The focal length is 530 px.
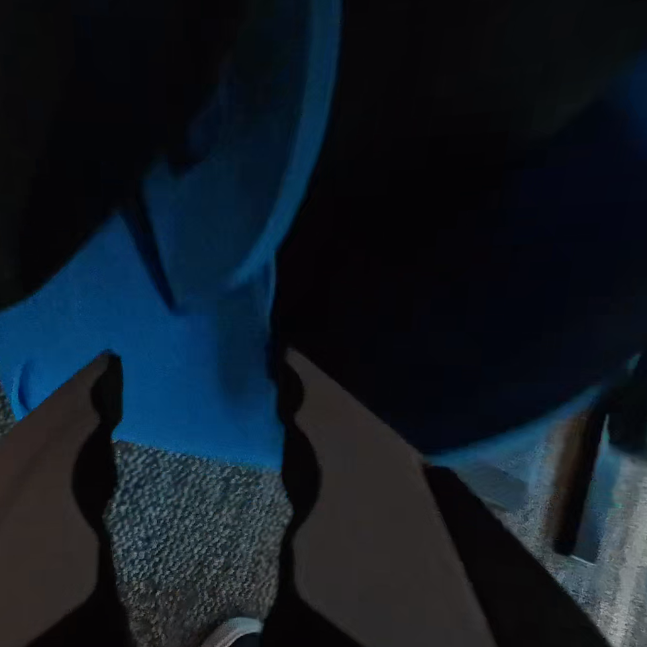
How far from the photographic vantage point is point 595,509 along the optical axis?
2.953ft

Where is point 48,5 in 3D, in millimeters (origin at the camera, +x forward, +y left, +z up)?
(83, 42, 47)

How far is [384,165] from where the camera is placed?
0.20m

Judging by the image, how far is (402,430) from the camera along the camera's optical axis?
6.75 inches

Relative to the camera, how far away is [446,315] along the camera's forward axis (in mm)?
207

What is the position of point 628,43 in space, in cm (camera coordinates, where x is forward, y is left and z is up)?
(19.1, -8.2, 7.5)

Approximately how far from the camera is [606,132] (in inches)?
8.90

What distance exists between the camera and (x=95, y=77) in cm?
10.1

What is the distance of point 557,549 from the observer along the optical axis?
85.0cm

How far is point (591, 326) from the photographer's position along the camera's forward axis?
8.10 inches

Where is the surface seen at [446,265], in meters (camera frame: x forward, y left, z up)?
(0.219, -0.042, 0.018)

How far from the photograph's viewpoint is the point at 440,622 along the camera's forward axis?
67mm
